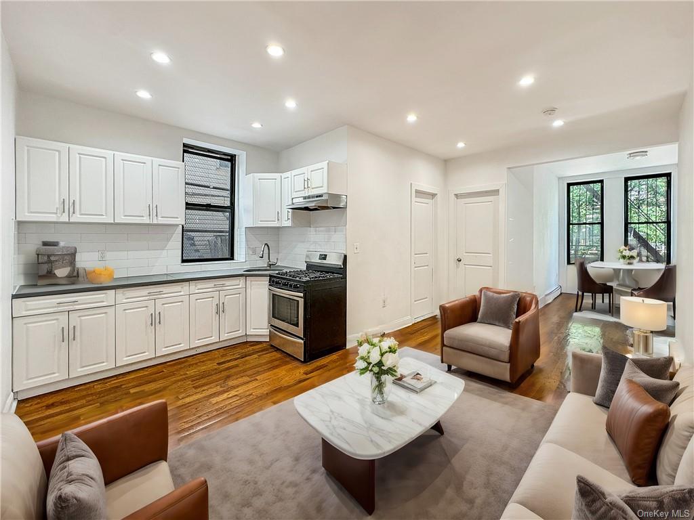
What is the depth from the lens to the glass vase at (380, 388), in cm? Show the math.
Edge pixels: (378, 373), (375, 404)
Real size parallel to the image plane ≈ 18.4 cm
Size in pixels = √((378 - 375)² + (404 - 373)²) = 31 px
Focal length ≈ 320 px
Distance = focal length × real size / size in pixels = 320 × 18.4 / 31 = 189.9 cm
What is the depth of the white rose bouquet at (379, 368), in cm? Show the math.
Edge pixels: (382, 333), (377, 404)
Real size parallel to the image plane ≈ 41.5 cm
Size in pixels = √((382 - 377)² + (404 - 333)²) = 71 px
Distance = focal length × real size / size in pixels = 320 × 41.5 / 71 = 187.0 cm
